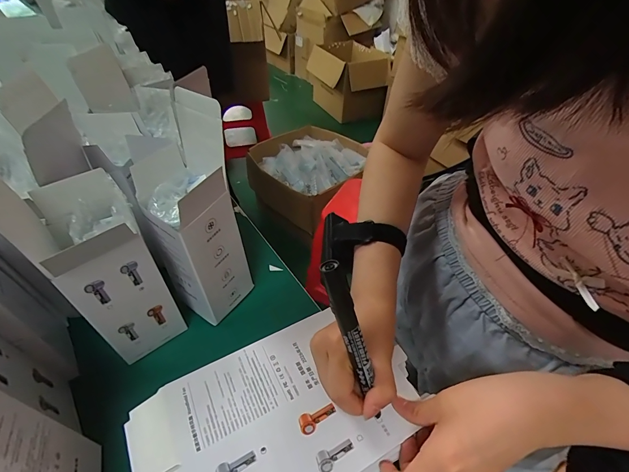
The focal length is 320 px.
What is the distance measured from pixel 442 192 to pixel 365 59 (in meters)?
2.18

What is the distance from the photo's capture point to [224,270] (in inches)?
14.51

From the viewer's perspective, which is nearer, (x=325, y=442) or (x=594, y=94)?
(x=594, y=94)

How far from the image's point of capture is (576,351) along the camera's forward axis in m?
0.29

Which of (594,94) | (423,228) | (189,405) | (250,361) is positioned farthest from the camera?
(423,228)

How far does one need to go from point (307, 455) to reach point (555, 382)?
0.19 meters

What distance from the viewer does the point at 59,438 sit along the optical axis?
250mm

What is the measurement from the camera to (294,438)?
261mm

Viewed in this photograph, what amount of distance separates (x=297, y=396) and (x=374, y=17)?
9.211 ft

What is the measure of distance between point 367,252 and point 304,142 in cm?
135.9

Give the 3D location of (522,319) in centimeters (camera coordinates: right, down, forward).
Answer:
(19.4, 7.8, 29.9)

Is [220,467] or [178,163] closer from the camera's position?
[220,467]

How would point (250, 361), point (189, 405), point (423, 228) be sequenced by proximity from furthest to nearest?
point (423, 228), point (250, 361), point (189, 405)

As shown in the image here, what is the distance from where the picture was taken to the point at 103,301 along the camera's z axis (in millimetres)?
289

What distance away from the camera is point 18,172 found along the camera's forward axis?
29.6 centimetres

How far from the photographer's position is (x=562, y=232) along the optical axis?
0.713 feet

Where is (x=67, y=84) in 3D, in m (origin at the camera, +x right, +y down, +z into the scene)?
(-0.387, -0.237, 0.501)

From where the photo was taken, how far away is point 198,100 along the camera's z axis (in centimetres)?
29.4

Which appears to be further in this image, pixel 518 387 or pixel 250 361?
pixel 250 361

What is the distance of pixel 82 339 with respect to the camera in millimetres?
355

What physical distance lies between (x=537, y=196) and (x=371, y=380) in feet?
0.59

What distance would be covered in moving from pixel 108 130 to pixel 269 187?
1007 mm

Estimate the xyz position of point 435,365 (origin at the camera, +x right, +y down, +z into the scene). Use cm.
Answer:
(14.6, 15.6, 38.6)
